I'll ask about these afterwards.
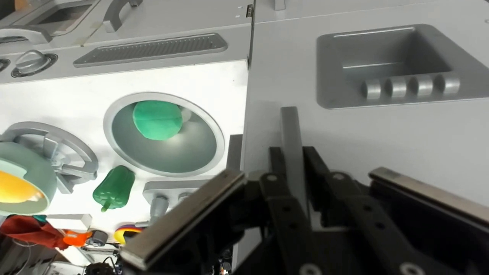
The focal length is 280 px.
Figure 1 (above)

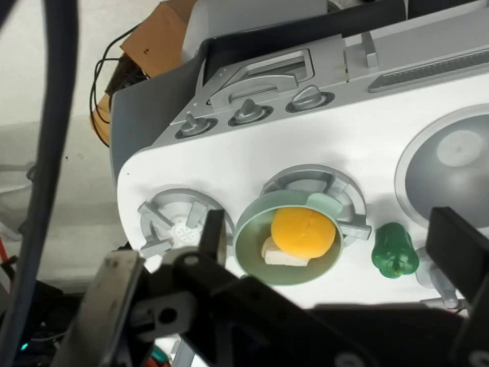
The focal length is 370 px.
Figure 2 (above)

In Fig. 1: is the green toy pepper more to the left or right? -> left
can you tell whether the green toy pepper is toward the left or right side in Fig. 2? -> right
